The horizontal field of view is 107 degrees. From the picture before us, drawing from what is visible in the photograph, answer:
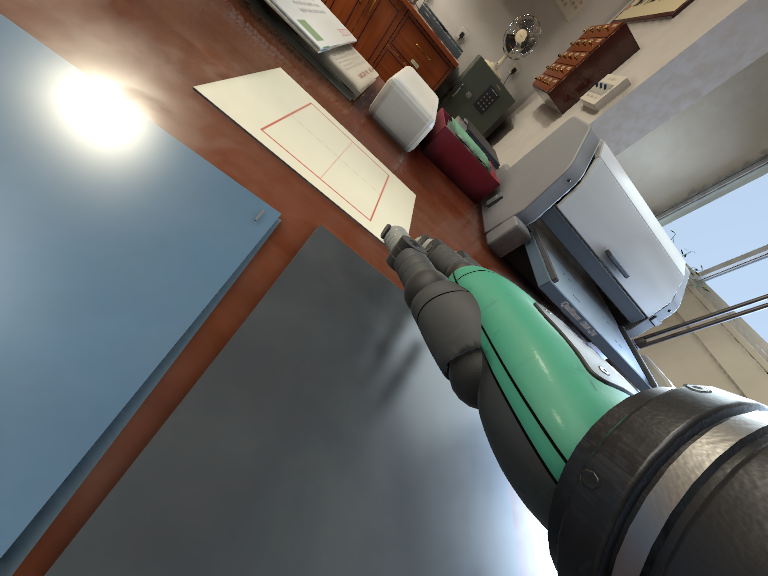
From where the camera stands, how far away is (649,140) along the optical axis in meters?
2.659

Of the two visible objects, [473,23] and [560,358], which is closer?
[560,358]

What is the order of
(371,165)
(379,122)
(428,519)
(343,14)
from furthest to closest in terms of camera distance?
(343,14)
(379,122)
(371,165)
(428,519)

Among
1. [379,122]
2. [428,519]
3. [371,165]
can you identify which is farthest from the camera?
[379,122]

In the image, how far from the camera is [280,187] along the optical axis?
0.674 feet

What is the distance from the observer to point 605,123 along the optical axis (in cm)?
150.2

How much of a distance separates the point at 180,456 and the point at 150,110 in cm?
18.7

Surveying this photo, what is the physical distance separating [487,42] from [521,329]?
3.298 metres

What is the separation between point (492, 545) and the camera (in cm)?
16.2

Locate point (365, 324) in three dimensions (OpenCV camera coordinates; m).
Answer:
(-0.012, 0.024, 0.185)

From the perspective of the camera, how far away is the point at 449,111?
7.906 ft

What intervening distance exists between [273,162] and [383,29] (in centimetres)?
261.5

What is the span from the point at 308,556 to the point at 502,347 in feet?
0.344

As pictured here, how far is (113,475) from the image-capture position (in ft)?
0.287

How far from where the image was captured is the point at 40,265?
9.7cm

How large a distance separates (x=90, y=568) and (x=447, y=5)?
3.383 meters

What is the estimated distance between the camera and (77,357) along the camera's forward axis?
9.2cm

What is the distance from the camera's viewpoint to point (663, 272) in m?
0.483

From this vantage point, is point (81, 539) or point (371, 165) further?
point (371, 165)

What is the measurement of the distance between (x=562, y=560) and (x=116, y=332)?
5.65 inches

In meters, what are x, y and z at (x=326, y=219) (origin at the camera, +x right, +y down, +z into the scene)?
(-0.045, -0.054, 0.222)

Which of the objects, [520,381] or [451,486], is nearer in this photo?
[520,381]

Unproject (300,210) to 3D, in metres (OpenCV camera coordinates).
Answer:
(-0.061, -0.057, 0.207)
